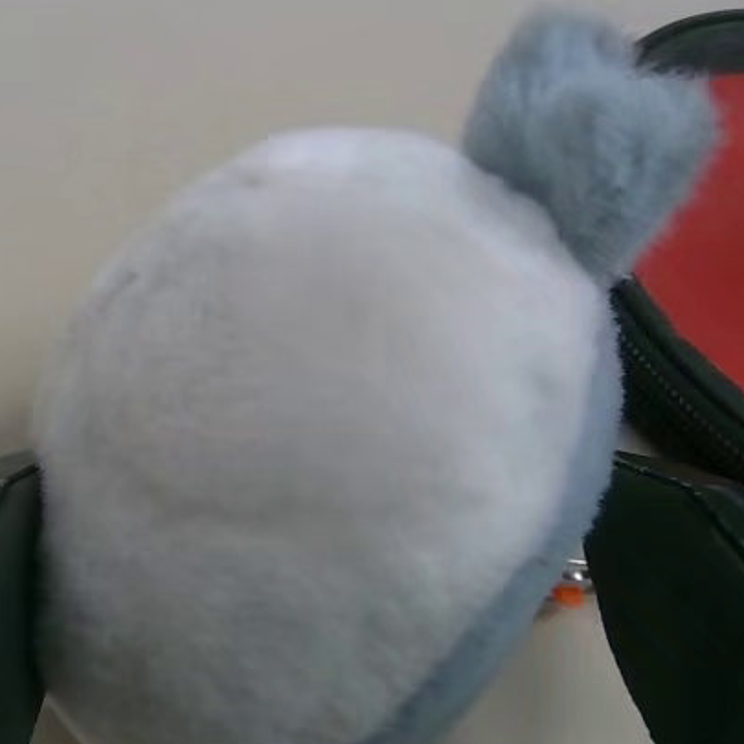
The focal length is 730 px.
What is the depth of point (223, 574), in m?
0.070
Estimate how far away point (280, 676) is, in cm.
6.8
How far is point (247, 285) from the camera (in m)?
0.075
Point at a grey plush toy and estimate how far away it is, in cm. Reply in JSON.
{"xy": [322, 439], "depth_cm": 6.9}
